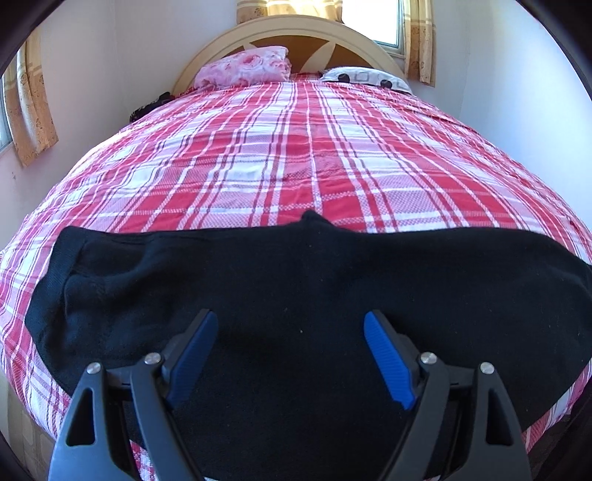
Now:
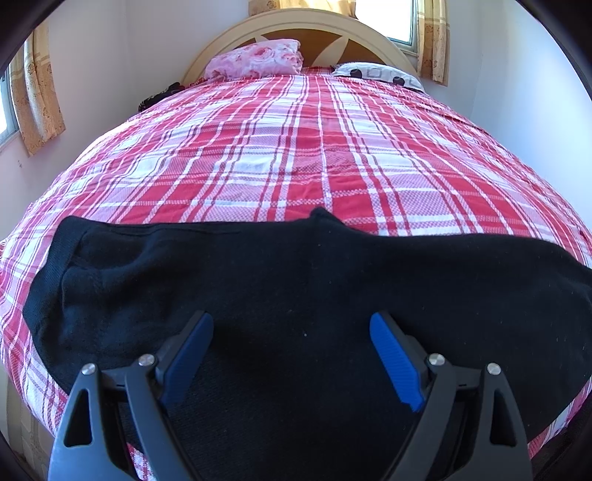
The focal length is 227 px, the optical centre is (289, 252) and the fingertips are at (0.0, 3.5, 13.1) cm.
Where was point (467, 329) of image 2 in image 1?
[455, 318]
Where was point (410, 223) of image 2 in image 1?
[397, 221]
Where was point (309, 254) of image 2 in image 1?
[301, 255]
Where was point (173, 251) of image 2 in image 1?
[173, 257]
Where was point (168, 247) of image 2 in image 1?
[167, 253]
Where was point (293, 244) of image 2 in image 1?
[286, 246]
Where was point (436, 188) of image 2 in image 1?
[422, 187]
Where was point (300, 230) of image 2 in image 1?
[292, 233]
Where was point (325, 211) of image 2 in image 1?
[315, 214]
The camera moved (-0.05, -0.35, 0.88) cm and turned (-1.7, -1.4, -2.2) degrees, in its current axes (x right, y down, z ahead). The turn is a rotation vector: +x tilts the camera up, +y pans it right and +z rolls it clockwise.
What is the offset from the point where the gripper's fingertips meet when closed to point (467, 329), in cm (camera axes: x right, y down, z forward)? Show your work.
Same point in image 1: (455, 318)
Lens distortion: too large to triangulate
Estimated depth ≈ 9.1 cm
Right of the camera ≈ 9.9 cm
Down from the camera ≈ 4.3 cm
Offset = (right, down, depth) − fingertips = (9.9, 4.3, 9.1) − (0.0, 3.5, 13.1) = (9.9, 0.8, -4.0) cm
Between the fingers? no
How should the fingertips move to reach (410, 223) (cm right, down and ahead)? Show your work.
Same point in image 1: (397, 221)
Lens distortion: too large to triangulate
Estimated depth ≈ 15.0 cm
Right of the camera ≈ 9.0 cm
Down from the camera ≈ -2.1 cm
Offset = (right, down, depth) − fingertips = (9.0, -2.1, 15.0) − (0.0, 3.5, 13.1) = (9.0, -5.6, 1.9) cm
Between the fingers? no
